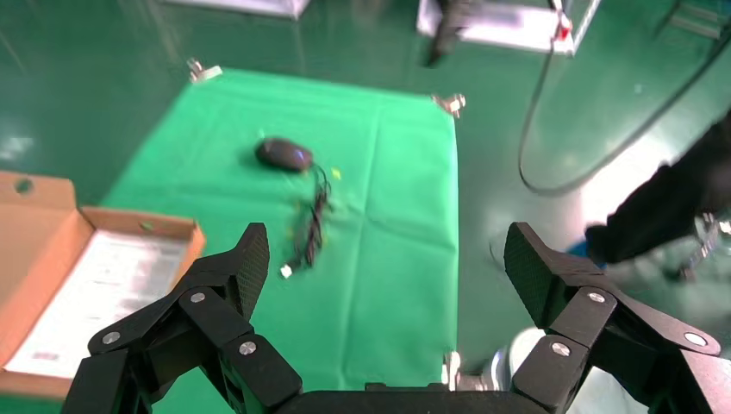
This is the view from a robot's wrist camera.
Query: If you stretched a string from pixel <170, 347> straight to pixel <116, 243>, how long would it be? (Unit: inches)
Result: approximately 21.8 inches
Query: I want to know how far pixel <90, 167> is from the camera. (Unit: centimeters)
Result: approximately 152.8 centimeters
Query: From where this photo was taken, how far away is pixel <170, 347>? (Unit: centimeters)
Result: approximately 9.8 centimeters
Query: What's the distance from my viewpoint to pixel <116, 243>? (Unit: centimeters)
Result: approximately 55.1 centimeters
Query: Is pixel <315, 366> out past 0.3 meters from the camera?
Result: yes
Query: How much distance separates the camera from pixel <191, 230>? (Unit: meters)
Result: approximately 0.554 meters
